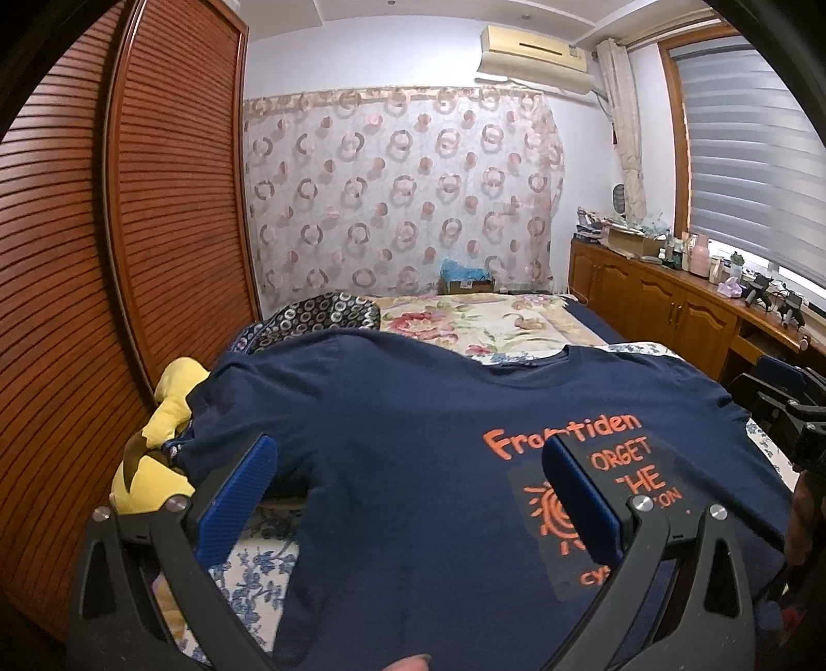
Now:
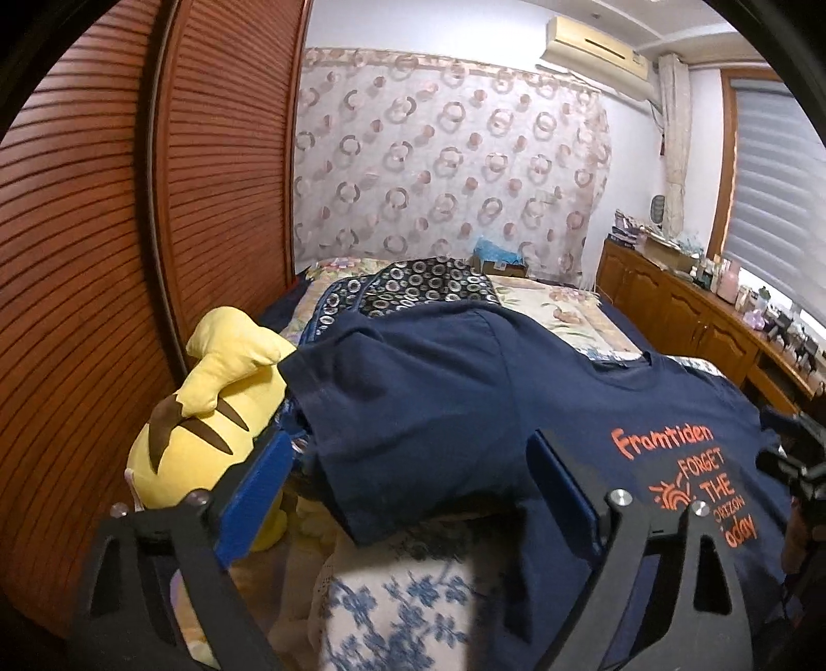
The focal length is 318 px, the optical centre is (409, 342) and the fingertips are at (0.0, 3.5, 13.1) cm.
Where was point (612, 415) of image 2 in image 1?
[487, 417]
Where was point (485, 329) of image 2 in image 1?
[335, 351]
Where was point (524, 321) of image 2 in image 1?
[390, 338]
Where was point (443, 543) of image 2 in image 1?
[287, 527]
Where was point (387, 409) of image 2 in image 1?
[231, 419]
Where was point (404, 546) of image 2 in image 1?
[258, 528]
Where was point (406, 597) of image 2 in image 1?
[251, 565]
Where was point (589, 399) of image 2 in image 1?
[457, 403]
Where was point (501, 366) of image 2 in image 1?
[332, 381]
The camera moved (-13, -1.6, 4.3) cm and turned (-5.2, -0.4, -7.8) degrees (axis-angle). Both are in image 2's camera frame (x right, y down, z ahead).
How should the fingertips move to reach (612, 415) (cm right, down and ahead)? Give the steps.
In image 1: (487, 417)
Lens distortion: too large to triangulate
Estimated depth ≈ 27.6 cm
Right of the camera ≈ 21.1 cm
Down from the camera ≈ 7.5 cm
From the fingertips = (right, down, depth) - fingertips = (21.1, 7.5, 27.6) - (0.0, 3.5, 13.1) = (21.1, 4.0, 14.5) cm
Would closing now pinch that exact spot? no
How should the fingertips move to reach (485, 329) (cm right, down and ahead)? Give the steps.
In image 1: (335, 351)
Lens distortion: small
Corrected for the turn = (335, 351) rotated by (5.2, 0.4, 7.8) degrees = (339, 312)
Shift in x = 339 - 485 = -146 px
Pixels from centre = 339 - 409 = -70 px
Depth = (focal length · move right - pixels from centre · move ahead) / shift = (318 · (-13) - (-70) · 4.3) / (-146) = (-4134 - (-301)) / (-146) = -3833 / (-146) = 26.3 cm
Right of the camera ≈ 6.4 cm
Down from the camera ≈ -1.2 cm
From the fingertips = (right, down, depth) - fingertips = (6.4, -1.2, 26.3) - (0.0, 3.5, 13.1) = (6.4, -4.7, 13.2) cm
Would closing now pinch that exact spot? no
